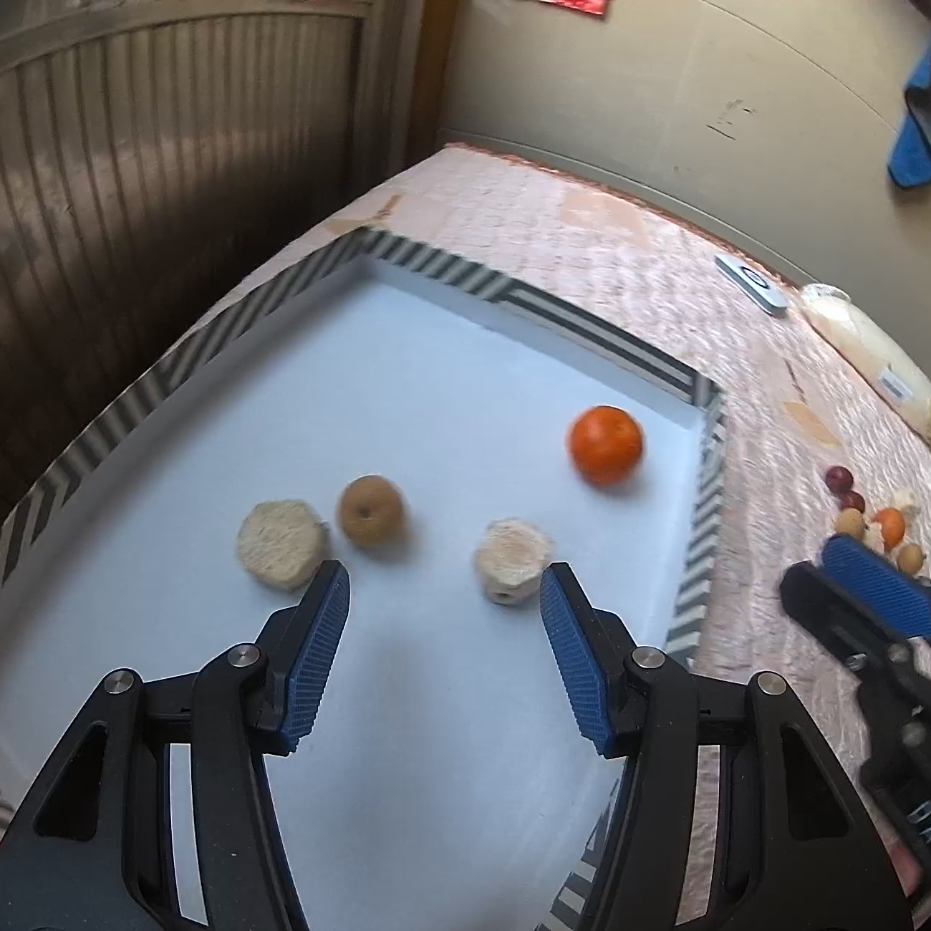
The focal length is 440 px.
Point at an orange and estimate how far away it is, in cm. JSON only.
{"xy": [605, 441], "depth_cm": 17.2}
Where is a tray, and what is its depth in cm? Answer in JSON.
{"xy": [446, 790], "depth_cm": 11.5}
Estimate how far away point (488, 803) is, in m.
0.113
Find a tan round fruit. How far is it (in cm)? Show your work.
Position in the image: (370, 512)
Edges: (355, 480), (385, 540)
Size in the image = sqrt((385 - 355)^2 + (540 - 480)^2) = 67 px
Actual size: about 2.4 cm
Distance from the camera = focal length * actual size / size in the image = 440 * 2.4 / 67 = 15.8 cm
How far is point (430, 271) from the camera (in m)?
0.229
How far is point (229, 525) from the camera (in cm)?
15.6
